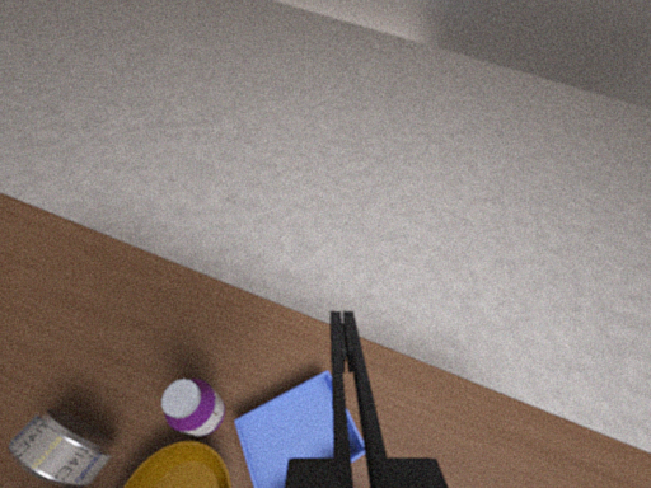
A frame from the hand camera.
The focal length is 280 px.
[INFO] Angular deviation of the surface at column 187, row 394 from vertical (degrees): 90 deg
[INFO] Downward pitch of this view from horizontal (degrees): 52 deg
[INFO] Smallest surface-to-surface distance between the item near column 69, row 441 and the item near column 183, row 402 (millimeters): 63 mm
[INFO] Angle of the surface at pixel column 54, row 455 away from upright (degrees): 67 deg
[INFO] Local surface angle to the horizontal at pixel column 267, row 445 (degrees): 0 deg
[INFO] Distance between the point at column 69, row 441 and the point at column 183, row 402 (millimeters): 115 mm
